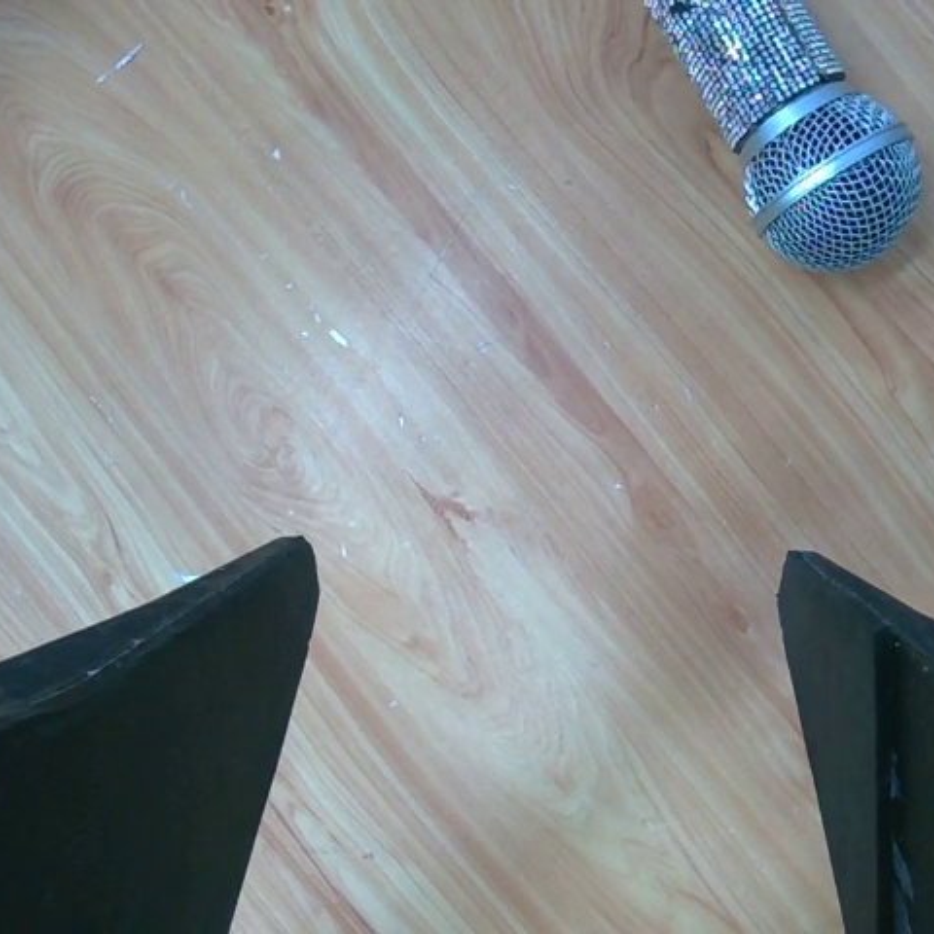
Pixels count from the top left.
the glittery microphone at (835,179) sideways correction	7.7 centimetres right
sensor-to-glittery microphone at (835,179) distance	22.9 centimetres
